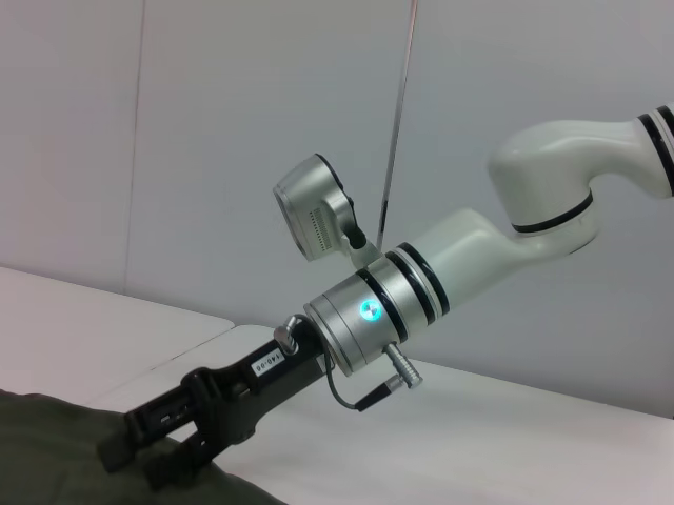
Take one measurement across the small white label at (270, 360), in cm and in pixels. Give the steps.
Physical size ≈ 2.4 cm
Opposite edges: (254, 371), (282, 353)
Size in the image = sqrt((282 - 254)^2 + (371 - 353)^2) = 33 px
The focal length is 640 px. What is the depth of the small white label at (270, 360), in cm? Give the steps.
Depth = focal length * physical size / size in the image = 640 * 2.4 / 33 = 46.5 cm
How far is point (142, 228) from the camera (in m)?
0.94
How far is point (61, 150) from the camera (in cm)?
95.1
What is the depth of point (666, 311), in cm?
75.2
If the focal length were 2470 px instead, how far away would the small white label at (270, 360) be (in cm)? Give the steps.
Depth = focal length * physical size / size in the image = 2470 * 2.4 / 33 = 179.6 cm
